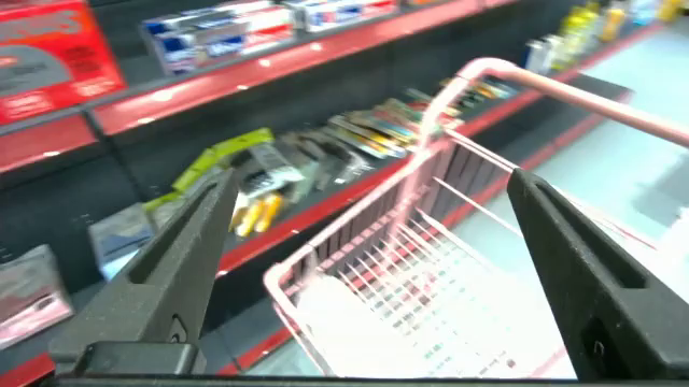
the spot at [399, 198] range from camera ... 75.3 centimeters
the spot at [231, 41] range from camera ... 60.4 centimeters
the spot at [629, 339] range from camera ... 7.0 centimeters
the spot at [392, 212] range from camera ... 75.6 centimeters
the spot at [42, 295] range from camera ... 74.7 centimeters
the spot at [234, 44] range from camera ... 60.9 centimeters
